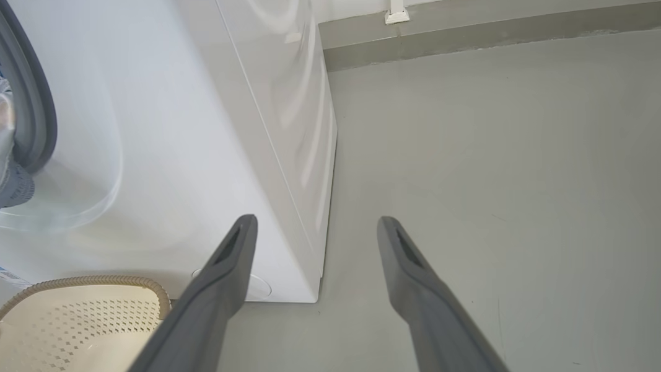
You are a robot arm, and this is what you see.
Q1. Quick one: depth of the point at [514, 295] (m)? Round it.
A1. Estimated at 0.37 m.

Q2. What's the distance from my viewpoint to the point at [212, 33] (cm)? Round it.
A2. About 18 cm.

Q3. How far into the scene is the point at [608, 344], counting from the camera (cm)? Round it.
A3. 31 cm.

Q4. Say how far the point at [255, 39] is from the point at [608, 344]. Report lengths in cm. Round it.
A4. Straight line: 45 cm.

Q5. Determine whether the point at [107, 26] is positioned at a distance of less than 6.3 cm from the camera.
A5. no

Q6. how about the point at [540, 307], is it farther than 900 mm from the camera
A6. no

